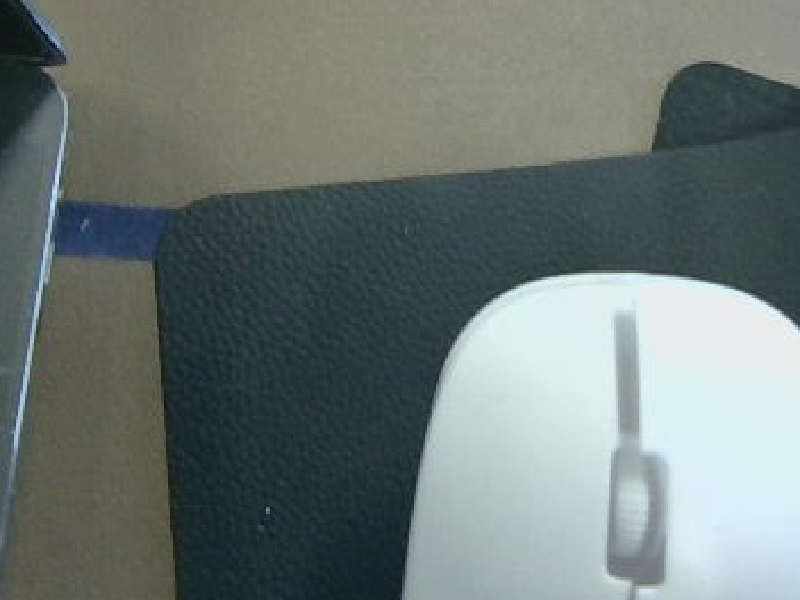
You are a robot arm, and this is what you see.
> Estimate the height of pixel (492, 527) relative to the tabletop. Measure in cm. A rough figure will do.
3
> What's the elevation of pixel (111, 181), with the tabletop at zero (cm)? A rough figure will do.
0
